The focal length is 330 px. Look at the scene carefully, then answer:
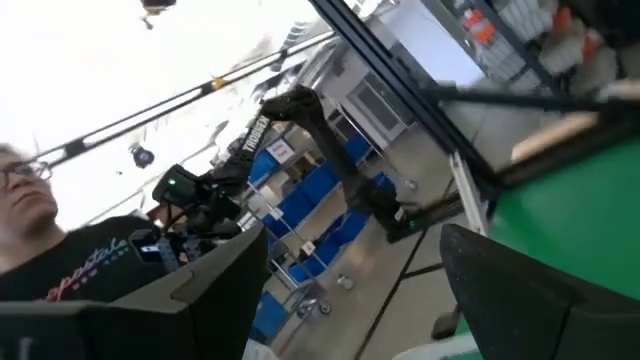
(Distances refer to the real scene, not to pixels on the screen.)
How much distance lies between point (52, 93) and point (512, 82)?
3.512m

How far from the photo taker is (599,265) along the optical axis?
0.298 metres

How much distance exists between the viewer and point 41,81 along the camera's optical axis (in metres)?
2.495

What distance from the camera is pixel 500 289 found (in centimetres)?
7.5

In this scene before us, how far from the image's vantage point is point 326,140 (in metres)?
0.702

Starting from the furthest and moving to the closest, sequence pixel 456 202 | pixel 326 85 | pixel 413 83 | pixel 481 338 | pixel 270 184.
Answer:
pixel 326 85 → pixel 270 184 → pixel 456 202 → pixel 413 83 → pixel 481 338

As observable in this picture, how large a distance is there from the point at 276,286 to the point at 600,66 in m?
3.241

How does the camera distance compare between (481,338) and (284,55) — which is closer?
(481,338)

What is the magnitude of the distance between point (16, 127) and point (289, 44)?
2820 millimetres

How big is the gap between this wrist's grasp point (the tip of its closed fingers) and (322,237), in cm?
321.5

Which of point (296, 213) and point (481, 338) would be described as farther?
point (296, 213)

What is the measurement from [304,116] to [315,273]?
267.1 cm

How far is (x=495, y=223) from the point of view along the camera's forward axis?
0.482 metres

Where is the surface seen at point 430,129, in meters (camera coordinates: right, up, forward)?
(0.182, 0.087, 0.538)

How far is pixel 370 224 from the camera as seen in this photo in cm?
366.6

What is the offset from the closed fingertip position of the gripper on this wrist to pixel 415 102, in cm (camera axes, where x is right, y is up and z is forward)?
(14.3, 14.7, 41.6)

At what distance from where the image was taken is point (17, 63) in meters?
2.315

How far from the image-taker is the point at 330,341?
246.9 cm

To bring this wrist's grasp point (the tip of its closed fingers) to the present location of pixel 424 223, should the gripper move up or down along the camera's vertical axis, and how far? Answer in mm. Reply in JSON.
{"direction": "down", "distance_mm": 69}

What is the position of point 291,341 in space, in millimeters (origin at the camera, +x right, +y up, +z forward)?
(-274, -1482, 2993)

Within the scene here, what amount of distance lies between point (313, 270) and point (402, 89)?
9.235 ft

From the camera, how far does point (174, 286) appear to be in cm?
6.3

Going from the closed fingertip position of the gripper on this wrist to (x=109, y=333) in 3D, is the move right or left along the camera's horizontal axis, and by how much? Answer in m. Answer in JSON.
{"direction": "left", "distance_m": 0.036}

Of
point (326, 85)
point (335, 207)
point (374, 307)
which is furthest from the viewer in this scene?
point (326, 85)

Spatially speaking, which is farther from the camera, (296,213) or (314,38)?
(314,38)

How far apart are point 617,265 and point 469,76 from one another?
16.587 ft

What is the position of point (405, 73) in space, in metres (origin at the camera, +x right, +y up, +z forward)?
(0.134, 0.172, 0.513)
